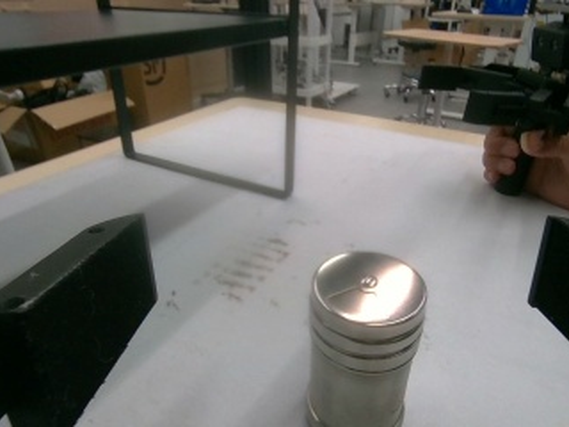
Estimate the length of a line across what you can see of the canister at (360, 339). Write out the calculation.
Real size ≈ 3.7 cm
Opposite edges: (310, 338), (419, 341)
Size in pixels = √((419 − 310)² + (341 − 338)²) = 109 px
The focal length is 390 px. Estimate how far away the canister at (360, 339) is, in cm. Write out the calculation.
Distance = focal length × real size ÷ size in pixels = 390 × 3.7 ÷ 109 = 13.2 cm
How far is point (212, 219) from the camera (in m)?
0.321
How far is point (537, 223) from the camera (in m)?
0.328
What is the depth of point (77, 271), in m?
0.063
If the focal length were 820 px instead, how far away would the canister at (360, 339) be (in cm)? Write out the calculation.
Distance = focal length × real size ÷ size in pixels = 820 × 3.7 ÷ 109 = 27.8 cm
